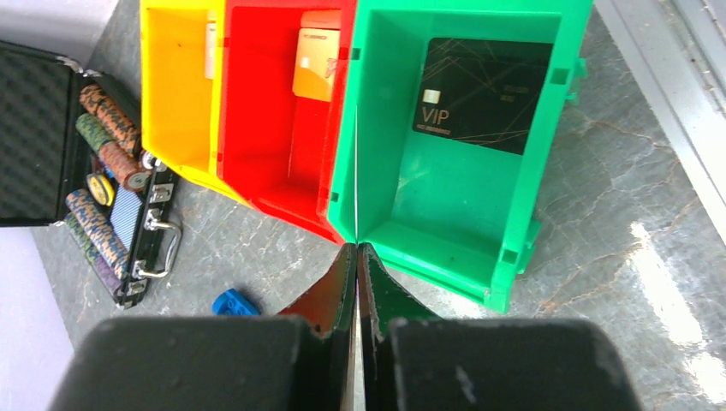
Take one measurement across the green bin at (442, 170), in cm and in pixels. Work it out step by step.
Real size ≈ 11.8 cm
Opposite edges: (340, 128), (547, 156)
Size in the image = √((547 - 340)² + (156 - 128)²) = 209 px
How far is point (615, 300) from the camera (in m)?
0.235
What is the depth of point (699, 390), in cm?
22.0
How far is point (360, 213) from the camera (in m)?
0.265
